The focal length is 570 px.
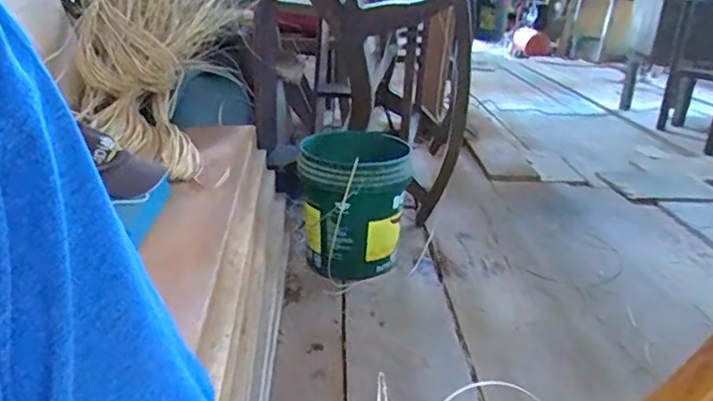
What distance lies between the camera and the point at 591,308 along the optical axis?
140.8cm

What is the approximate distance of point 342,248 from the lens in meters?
1.456

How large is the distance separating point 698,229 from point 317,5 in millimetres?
1491

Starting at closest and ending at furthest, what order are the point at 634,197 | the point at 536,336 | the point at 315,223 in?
the point at 536,336
the point at 315,223
the point at 634,197

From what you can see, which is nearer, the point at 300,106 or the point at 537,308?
the point at 537,308

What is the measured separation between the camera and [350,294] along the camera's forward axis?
55.45 inches

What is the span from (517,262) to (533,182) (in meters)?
0.809

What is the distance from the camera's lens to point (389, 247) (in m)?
1.470

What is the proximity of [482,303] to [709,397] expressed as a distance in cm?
109.2

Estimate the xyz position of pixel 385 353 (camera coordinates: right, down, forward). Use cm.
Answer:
(6.3, 32.8, 121.5)

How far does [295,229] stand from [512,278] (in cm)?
65.2

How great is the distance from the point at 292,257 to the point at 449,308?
1.542 ft

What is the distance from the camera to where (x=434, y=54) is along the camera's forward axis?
7.138 ft

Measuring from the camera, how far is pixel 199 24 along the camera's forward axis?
1.605 metres

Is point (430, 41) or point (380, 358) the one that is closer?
point (380, 358)

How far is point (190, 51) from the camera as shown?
1.554 meters

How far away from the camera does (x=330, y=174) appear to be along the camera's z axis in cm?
139.5

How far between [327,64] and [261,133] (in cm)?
74.5

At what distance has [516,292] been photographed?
1.419 m

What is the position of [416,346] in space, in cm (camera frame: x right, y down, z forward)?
(13.1, 32.0, 123.8)

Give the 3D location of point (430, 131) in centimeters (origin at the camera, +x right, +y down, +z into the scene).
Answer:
(30.6, -28.7, 234.3)

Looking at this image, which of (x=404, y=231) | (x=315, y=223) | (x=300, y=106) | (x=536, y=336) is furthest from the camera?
(x=300, y=106)

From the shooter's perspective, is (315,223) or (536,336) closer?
(536,336)
